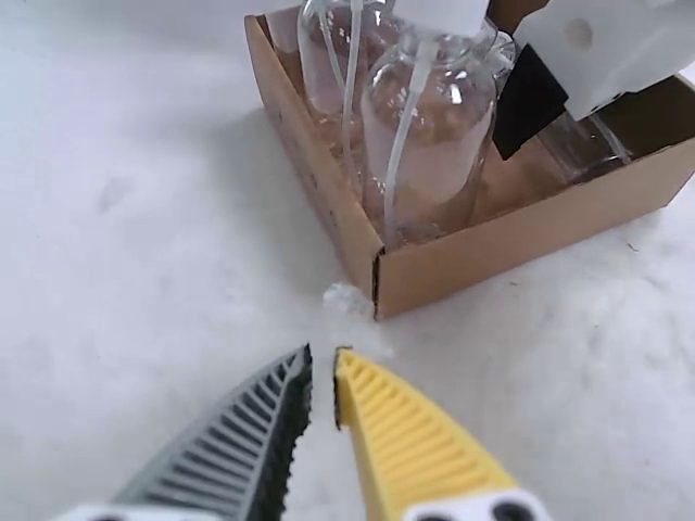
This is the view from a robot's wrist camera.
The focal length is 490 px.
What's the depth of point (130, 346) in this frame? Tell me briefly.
It's roughly 20.0 centimeters from the lens.
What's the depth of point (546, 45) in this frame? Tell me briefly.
It's roughly 16.1 centimeters from the lens.
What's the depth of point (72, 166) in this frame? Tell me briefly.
It's roughly 26.0 centimeters from the lens.
